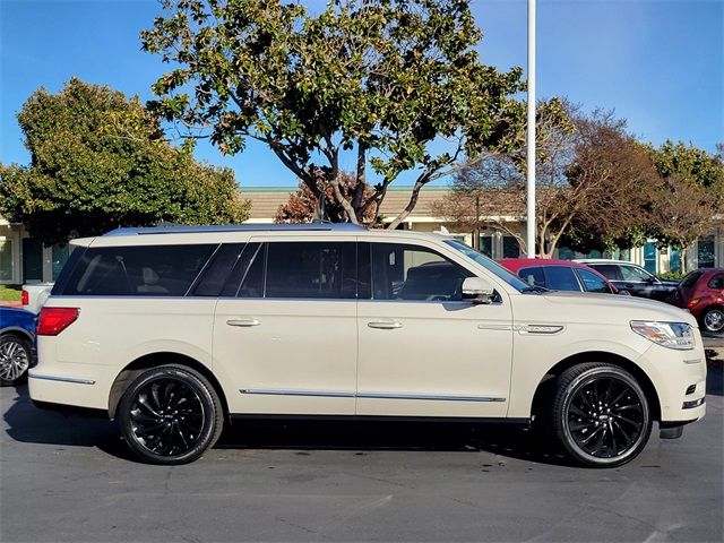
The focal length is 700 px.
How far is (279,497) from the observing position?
17.1 ft

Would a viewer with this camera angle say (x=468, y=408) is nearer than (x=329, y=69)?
Yes

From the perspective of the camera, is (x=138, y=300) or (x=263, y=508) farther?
(x=138, y=300)

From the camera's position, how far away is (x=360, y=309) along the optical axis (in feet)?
19.1

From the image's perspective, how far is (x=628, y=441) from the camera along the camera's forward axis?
5758mm

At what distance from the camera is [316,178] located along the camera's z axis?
48.7 feet

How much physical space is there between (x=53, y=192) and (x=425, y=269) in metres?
23.2

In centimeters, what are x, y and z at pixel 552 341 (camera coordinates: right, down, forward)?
(155, 57, 568)

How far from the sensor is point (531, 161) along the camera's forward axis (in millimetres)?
13805

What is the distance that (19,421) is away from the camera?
25.8ft

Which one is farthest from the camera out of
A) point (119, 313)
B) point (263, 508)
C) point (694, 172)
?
point (694, 172)

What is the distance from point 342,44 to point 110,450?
8.99m

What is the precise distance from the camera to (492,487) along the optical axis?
5.39 meters

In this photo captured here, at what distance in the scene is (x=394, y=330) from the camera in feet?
18.8

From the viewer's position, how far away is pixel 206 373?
6.02m

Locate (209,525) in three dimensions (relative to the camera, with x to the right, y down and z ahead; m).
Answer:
(-1.02, 1.70, 4.67)

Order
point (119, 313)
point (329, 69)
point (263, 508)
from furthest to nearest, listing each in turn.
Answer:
1. point (329, 69)
2. point (119, 313)
3. point (263, 508)

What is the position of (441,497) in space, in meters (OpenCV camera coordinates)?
(0.59, 1.68, 5.17)

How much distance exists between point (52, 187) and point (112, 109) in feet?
13.8

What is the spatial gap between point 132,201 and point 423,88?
16.7m

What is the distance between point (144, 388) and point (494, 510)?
309 centimetres

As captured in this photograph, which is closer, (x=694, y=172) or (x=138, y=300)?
(x=138, y=300)

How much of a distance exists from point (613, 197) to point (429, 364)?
21271 millimetres
